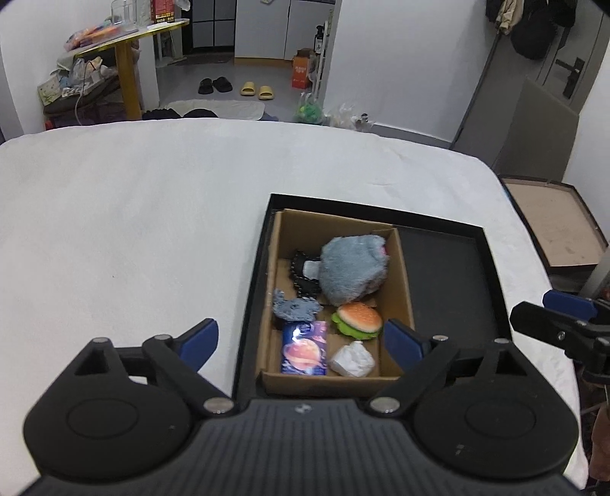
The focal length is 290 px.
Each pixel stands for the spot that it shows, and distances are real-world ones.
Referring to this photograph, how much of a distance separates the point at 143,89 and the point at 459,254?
66.55 inches

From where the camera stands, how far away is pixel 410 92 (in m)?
1.26

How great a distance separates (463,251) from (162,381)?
0.48 m

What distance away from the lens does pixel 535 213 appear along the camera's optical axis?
551mm

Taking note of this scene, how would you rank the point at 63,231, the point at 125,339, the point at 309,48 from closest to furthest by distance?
the point at 125,339 → the point at 63,231 → the point at 309,48

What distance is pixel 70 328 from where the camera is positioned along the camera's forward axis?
28.0 cm

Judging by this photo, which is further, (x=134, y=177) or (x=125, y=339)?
(x=134, y=177)

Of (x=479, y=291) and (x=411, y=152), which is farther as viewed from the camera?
(x=411, y=152)

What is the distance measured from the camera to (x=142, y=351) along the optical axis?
8.1 centimetres

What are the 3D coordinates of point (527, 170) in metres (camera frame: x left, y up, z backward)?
(-0.711, 0.256, -0.654)

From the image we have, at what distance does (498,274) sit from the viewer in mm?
372

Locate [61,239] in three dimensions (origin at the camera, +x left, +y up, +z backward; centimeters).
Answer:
(41.5, 2.3, -36.3)

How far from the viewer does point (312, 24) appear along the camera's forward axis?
175.2cm

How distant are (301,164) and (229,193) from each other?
159mm

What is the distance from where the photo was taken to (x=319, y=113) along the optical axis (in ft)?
4.41

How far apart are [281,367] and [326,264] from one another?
120mm

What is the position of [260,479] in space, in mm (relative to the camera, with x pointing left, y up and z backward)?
(7, -39, -37)

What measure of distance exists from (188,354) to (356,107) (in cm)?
154.5

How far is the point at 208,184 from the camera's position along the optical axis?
474mm

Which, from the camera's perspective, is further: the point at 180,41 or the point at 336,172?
the point at 180,41

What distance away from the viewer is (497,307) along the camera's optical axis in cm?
35.8

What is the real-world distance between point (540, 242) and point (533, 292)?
16.0 centimetres

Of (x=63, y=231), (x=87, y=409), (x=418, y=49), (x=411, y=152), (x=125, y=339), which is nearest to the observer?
(x=87, y=409)
